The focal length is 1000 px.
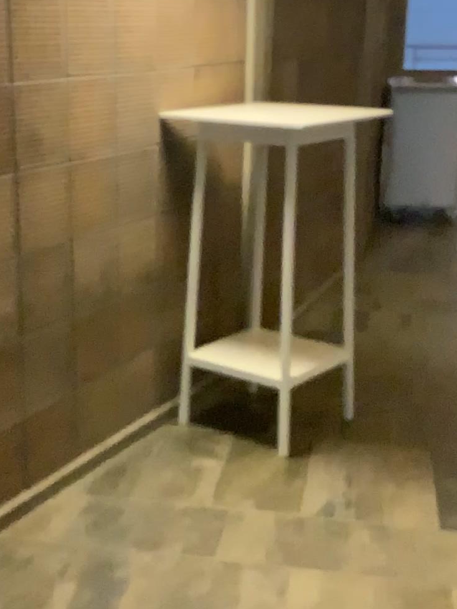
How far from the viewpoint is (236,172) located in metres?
4.11

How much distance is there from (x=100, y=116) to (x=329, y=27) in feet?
6.59

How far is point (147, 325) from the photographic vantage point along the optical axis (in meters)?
3.66

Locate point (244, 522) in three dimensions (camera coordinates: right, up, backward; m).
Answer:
(0.05, -0.67, -3.08)

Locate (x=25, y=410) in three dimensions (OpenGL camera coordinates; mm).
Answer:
(-621, -325, -3053)

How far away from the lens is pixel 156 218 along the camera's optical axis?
3614 mm

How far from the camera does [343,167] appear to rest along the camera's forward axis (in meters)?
3.53

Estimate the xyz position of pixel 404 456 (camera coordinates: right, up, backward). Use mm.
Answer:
(619, -538, -3563)

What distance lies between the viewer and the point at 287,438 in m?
3.59

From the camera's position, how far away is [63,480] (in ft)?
10.6

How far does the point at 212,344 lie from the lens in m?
3.81

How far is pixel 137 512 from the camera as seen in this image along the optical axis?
3118 mm

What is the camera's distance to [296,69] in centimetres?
453
